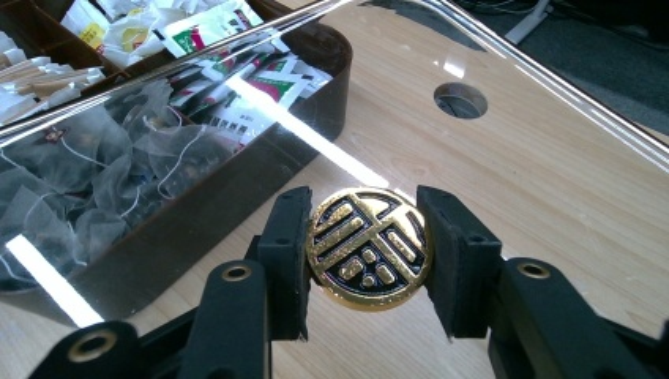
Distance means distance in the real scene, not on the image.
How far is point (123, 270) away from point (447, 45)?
35.9 centimetres

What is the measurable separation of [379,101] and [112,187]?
0.719 ft

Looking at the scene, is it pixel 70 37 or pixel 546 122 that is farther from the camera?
pixel 546 122

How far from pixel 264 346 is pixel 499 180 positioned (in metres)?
0.26

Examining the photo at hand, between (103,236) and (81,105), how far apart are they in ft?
0.34

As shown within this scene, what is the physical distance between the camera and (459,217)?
0.08 meters

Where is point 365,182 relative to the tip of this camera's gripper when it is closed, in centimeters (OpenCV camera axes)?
(1.5, -1.2, 14.7)

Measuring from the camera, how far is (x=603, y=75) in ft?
4.65

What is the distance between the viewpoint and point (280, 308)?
0.07 metres

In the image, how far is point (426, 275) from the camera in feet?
0.27

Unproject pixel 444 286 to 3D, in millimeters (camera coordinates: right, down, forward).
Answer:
(25, 22, 79)

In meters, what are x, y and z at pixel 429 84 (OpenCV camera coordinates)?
(0.092, -0.101, 0.329)

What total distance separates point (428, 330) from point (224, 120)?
0.617 feet

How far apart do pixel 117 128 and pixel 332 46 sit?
0.16 meters

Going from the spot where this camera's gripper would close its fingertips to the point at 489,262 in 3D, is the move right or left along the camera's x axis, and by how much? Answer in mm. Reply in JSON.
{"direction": "right", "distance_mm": 24}

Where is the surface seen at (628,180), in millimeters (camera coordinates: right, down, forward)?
(237, -7, 273)

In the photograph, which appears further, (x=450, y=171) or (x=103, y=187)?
(x=450, y=171)

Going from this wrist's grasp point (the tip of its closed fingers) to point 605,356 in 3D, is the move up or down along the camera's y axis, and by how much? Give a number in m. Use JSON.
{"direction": "down", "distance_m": 0.016}

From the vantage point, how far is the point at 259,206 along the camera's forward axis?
24.1 centimetres

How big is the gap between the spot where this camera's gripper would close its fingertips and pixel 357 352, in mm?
118

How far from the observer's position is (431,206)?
8.9cm

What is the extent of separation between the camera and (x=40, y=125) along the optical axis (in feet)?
0.67

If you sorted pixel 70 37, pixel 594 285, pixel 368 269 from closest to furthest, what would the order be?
1. pixel 368 269
2. pixel 594 285
3. pixel 70 37

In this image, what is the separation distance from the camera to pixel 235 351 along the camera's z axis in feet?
0.16

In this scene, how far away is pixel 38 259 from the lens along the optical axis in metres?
0.16

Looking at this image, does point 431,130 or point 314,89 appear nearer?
point 314,89

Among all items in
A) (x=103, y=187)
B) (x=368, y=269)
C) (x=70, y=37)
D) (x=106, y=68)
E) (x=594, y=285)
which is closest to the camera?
(x=368, y=269)
